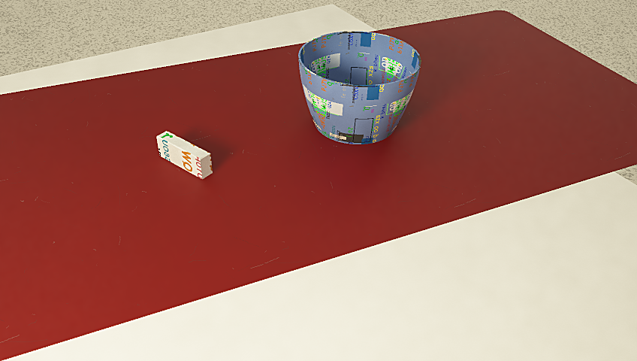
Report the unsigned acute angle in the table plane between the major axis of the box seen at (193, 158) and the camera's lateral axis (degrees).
roughly 38°
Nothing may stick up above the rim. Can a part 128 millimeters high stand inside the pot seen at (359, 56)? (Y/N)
N
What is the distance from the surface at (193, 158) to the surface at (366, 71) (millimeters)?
roughly 206 millimeters
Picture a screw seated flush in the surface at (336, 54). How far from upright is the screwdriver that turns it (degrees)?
roughly 80°
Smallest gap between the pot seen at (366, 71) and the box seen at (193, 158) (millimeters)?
roughly 104 millimeters
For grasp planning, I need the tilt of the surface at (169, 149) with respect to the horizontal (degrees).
roughly 90°
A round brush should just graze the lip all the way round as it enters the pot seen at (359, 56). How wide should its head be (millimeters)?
roughly 107 millimeters
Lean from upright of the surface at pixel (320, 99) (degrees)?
roughly 11°
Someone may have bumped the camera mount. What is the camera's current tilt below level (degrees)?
roughly 37°
